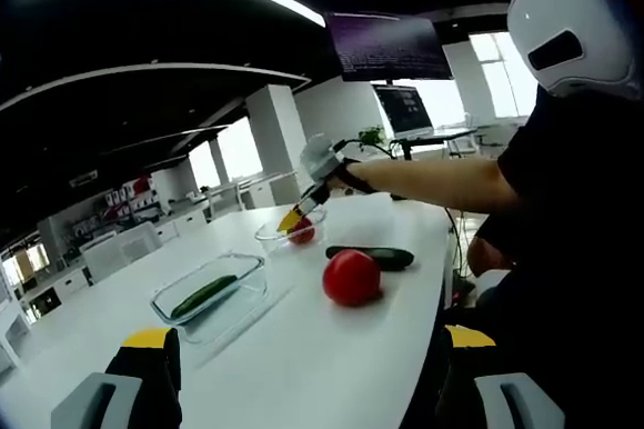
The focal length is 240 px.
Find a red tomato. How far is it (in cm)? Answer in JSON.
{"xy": [352, 273], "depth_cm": 27.4}
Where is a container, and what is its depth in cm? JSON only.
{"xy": [227, 309], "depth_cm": 35.5}
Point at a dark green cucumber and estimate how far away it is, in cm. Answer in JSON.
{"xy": [392, 259], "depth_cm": 32.9}
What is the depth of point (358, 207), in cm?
73.6
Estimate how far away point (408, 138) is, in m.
0.782
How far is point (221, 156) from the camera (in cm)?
539.5
